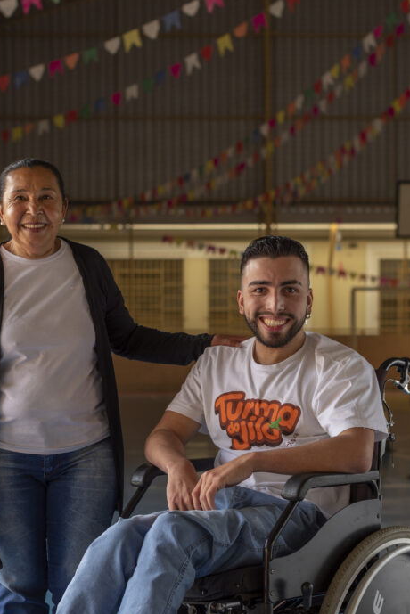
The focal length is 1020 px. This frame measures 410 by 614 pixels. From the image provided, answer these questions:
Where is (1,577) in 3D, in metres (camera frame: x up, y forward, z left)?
(-0.71, 2.67, 0.53)

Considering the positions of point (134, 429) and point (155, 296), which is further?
point (155, 296)

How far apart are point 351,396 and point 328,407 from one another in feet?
0.21

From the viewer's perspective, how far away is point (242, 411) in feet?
8.49

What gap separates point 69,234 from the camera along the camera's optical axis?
66.0ft

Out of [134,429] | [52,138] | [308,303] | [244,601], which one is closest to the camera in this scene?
[244,601]

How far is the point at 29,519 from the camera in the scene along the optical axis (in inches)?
106

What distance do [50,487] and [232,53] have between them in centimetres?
1801

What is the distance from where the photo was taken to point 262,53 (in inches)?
784

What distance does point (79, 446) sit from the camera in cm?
271

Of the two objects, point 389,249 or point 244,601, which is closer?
point 244,601

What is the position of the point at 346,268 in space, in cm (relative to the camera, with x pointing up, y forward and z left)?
(77, 2071, -286)

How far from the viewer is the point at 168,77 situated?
65.2 ft

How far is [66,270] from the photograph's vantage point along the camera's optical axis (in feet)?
9.04

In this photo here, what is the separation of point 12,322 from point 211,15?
17.8m

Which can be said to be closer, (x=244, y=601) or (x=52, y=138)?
(x=244, y=601)

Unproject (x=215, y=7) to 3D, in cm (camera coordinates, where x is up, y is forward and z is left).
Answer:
(566, 1965, -20)

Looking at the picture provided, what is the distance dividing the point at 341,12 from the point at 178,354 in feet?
59.3

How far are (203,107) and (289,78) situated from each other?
5.67 feet

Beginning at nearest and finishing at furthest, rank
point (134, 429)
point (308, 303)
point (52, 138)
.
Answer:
point (308, 303), point (134, 429), point (52, 138)

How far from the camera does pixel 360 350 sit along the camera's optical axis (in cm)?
1857

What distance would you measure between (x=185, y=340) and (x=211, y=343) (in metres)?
0.11

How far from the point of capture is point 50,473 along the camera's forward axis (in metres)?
2.70
